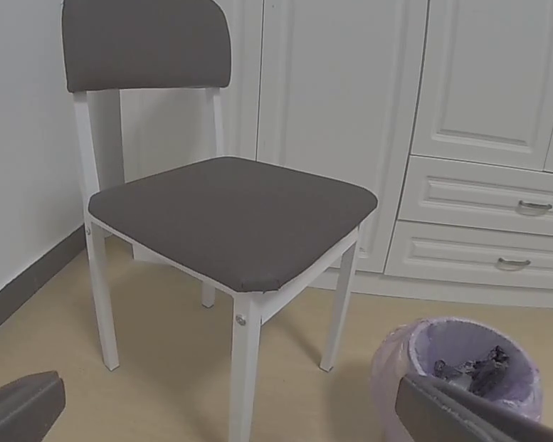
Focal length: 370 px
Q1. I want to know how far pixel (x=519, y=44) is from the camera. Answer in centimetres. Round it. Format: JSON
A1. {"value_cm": 79}

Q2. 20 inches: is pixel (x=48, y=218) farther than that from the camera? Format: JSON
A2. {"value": true}

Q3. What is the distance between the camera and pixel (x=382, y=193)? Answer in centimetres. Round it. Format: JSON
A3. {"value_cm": 99}

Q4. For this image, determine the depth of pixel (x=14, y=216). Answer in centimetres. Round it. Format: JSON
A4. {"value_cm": 84}

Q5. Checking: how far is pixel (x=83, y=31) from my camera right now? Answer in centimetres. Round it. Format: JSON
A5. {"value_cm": 47}

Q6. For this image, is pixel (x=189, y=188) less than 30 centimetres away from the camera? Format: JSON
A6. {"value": false}

